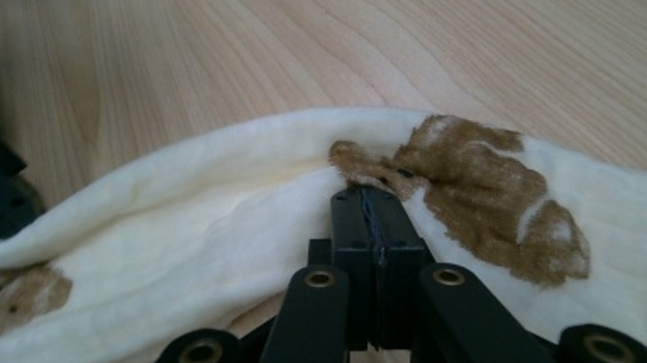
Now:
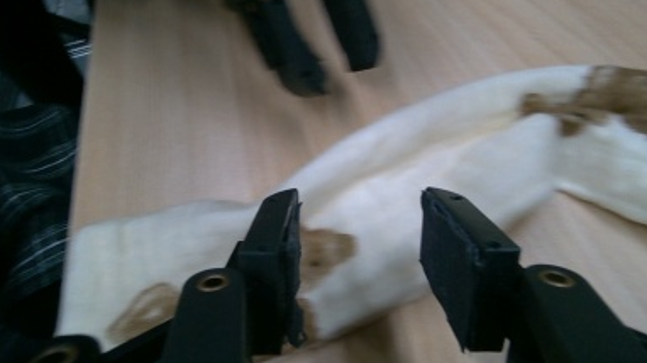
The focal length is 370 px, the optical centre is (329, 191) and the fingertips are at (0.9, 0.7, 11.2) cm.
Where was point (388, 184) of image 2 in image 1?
[151, 227]
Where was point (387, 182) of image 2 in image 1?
[150, 225]
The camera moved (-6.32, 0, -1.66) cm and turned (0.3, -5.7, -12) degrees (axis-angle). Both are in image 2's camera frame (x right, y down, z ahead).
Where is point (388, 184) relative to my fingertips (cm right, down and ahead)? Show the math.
In image 1: (151, 227)
Lens distortion: small
With the camera's turn undone = (151, 227) rotated by (-0.3, 5.7, 12) degrees = (191, 195)
Parallax in x = 191 - 388 = -197 px
Pixels from centre = 191 - 329 = -138 px
Depth = (focal length * move right - pixels from centre * move ahead) / parallax = (370 * (-6.32) - (-138) * (-1.66)) / (-197) = (-2338.4 - 229.08) / (-197) = -2567.48 / (-197) = 13.0 cm
Right of the camera = (x - centre x) * depth / focal length = (388 - 329) * 13.0 / 370 = 2.1 cm
Down from the camera = (y - centre y) * depth / focal length = (184 - 191) * 13.0 / 370 = -0.2 cm
From the fingertips = (right, down, depth) - fingertips = (2.1, -0.2, 13.0) - (0.9, 0.7, 11.2) = (1.2, -0.9, 1.8) cm
If I closed now, would that point be between the fingertips? no
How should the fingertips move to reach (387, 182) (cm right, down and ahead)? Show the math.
In image 1: (150, 225)
Lens distortion: small
With the camera's turn undone = (150, 225) rotated by (-0.3, 5.7, 12) degrees = (190, 193)
Parallax in x = 190 - 387 = -197 px
Pixels from centre = 190 - 329 = -139 px
Depth = (focal length * move right - pixels from centre * move ahead) / parallax = (370 * (-6.32) - (-139) * (-1.66)) / (-197) = (-2338.4 - 230.74) / (-197) = -2569.14 / (-197) = 13.0 cm
Right of the camera = (x - centre x) * depth / focal length = (387 - 329) * 13.0 / 370 = 2.0 cm
Down from the camera = (y - centre y) * depth / focal length = (182 - 191) * 13.0 / 370 = -0.3 cm
From the fingertips = (right, down, depth) - fingertips = (2.0, -0.3, 13.0) - (0.9, 0.7, 11.2) = (1.1, -1.0, 1.8) cm
If I closed now, would that point be between the fingertips? no
